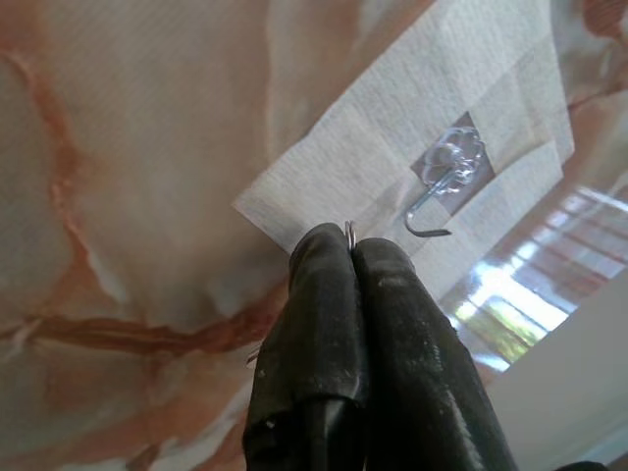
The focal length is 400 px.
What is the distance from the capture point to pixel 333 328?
0.060 m

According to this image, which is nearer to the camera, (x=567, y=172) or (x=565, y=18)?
(x=565, y=18)

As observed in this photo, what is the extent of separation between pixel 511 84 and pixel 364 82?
5.4cm

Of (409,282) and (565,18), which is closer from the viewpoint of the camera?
(409,282)

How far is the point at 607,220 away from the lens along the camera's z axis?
198 mm

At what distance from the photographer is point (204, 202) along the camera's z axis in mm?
101

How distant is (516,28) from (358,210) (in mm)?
69

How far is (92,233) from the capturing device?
0.094 m

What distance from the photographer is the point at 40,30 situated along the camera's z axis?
0.235ft

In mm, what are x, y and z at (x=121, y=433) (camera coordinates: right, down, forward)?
(-64, 69, 132)

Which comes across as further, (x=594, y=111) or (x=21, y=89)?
(x=594, y=111)

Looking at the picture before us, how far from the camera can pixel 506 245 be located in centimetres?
16.9

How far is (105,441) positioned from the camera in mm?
131

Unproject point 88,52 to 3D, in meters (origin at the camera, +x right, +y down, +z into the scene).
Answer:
(-0.043, -0.035, 0.076)

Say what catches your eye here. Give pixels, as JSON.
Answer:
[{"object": "clear hook", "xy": [443, 183]}, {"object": "thin metal key ring", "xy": [349, 228]}]

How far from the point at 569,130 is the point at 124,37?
0.500 feet

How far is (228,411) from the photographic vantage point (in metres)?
0.152
